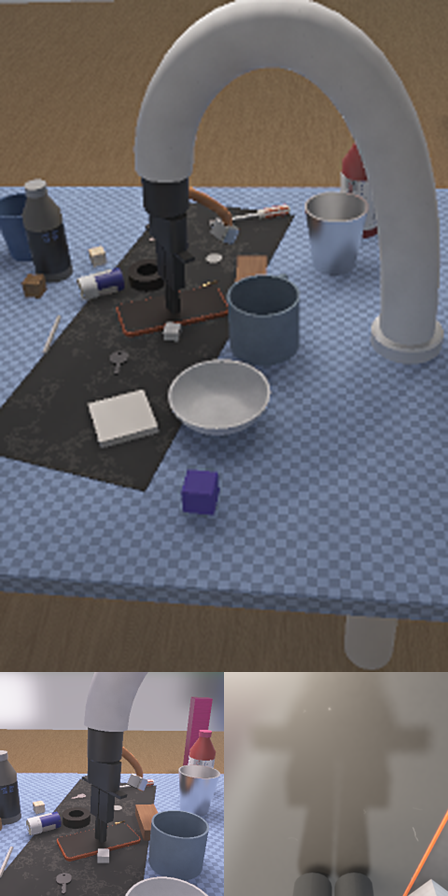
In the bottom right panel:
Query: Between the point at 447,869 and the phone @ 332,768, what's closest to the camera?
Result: phone @ 332,768
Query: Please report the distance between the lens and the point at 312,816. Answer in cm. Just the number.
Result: 10.0
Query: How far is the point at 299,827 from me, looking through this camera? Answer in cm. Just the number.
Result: 10.3
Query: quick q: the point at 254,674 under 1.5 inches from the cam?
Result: no
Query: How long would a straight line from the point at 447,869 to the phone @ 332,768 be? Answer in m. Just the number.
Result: 0.057
